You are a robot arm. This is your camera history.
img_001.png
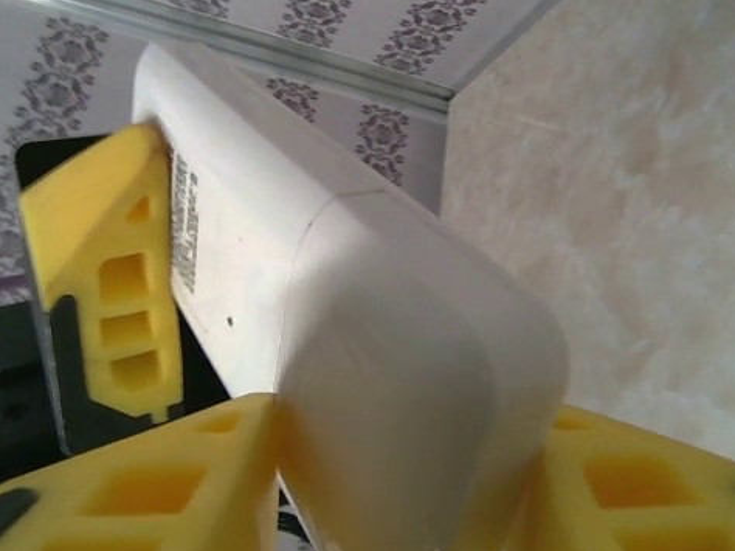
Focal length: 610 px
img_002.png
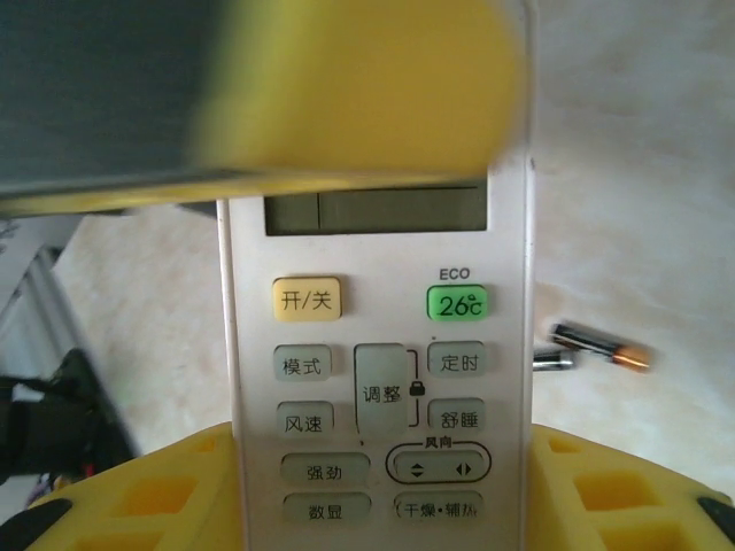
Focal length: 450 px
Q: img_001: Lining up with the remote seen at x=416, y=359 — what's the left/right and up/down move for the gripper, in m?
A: Right: 0.003 m; up: 0.028 m
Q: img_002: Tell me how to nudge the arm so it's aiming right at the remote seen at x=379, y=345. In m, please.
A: Right: 0.001 m; up: 0.030 m
